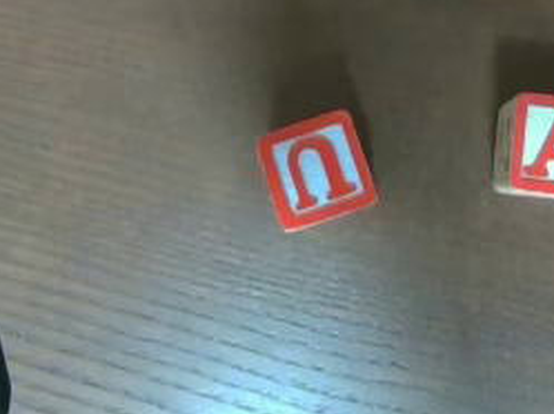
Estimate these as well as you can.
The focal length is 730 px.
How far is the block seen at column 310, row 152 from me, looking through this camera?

Estimated at 21.9 cm.

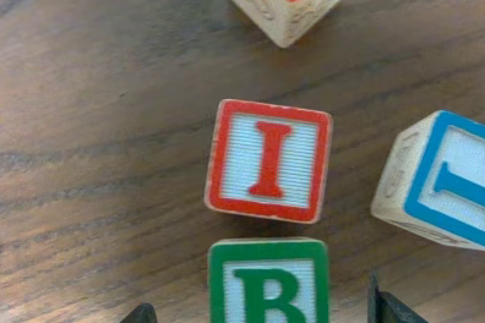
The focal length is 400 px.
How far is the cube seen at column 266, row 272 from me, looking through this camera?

Estimated at 10.0 cm.

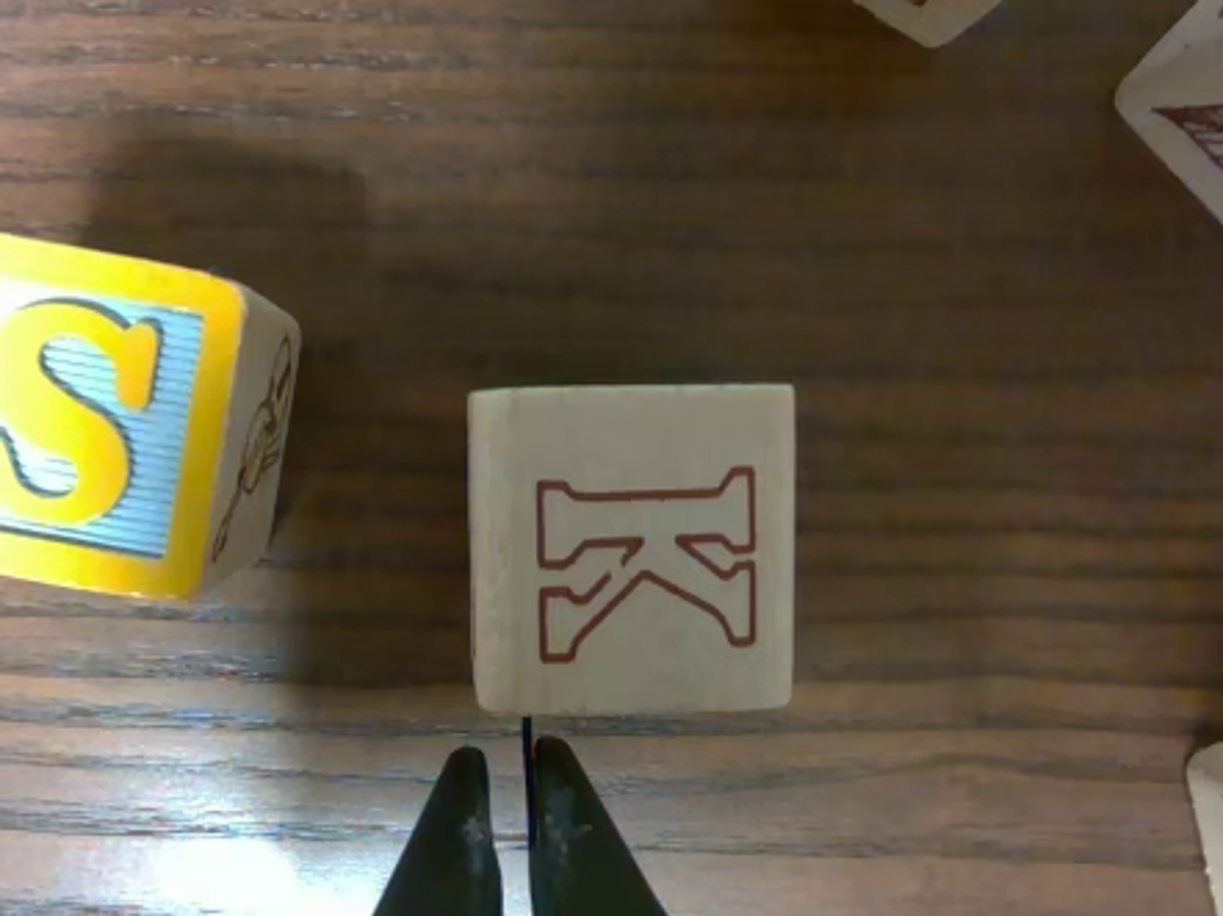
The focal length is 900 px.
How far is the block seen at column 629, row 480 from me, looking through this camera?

Estimated at 8.1 cm.

